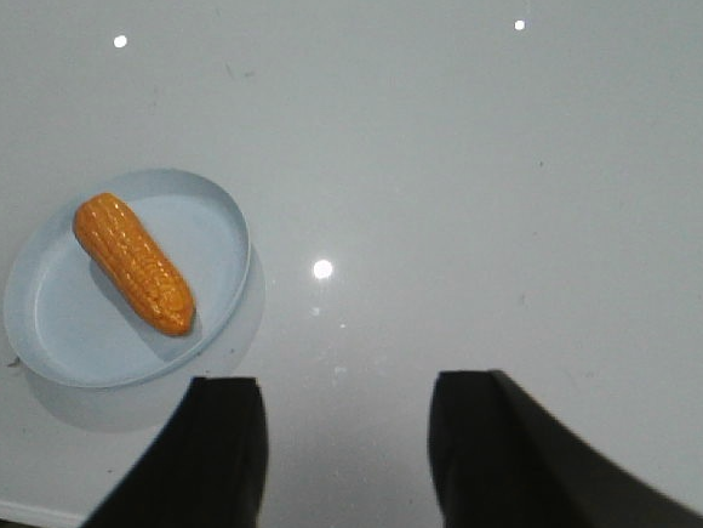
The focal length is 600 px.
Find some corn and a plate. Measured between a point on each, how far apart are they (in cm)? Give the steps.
Corn: at (108, 228), depth ≈ 42.8 cm
Plate: at (75, 331), depth ≈ 43.4 cm
Offset in the image plane ≈ 7.9 cm
Depth offset = 43.4 - 42.8 = 0.6 cm
Straight-line distance = √(offset in the image plane² + depth offset²) = √(7.9² + 0.6²) = 7.9 cm
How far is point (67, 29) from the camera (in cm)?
64.8
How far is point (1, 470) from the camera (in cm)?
38.8
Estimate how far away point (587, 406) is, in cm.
35.8
